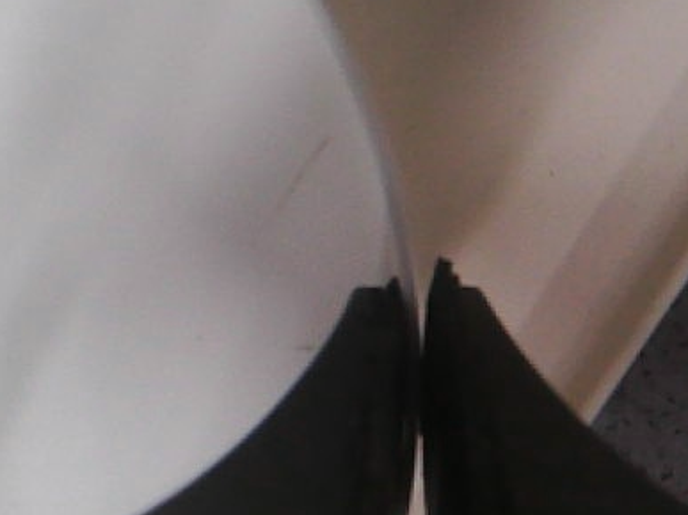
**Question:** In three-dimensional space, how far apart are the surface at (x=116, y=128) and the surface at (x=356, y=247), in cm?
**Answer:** 5.2

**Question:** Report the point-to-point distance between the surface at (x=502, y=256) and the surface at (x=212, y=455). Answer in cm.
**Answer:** 6.7

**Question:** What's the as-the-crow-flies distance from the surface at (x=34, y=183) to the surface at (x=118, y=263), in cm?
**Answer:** 2.3

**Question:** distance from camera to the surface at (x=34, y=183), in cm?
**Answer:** 17.7

